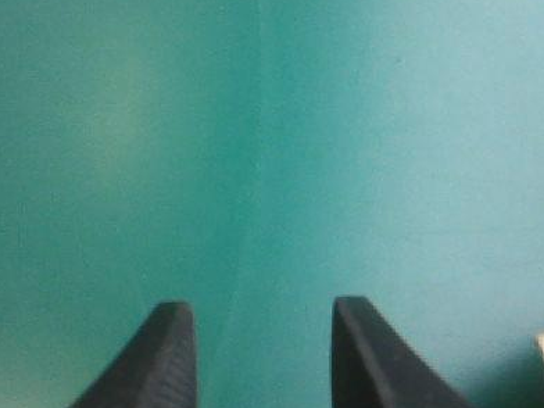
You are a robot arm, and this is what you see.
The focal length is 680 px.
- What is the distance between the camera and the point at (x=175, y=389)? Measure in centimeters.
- 9.8 cm
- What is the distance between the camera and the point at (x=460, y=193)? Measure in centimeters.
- 35.4 cm
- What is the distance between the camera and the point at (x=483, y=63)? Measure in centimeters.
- 38.5 cm
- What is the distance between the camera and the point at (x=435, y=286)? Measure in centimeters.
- 33.6 cm
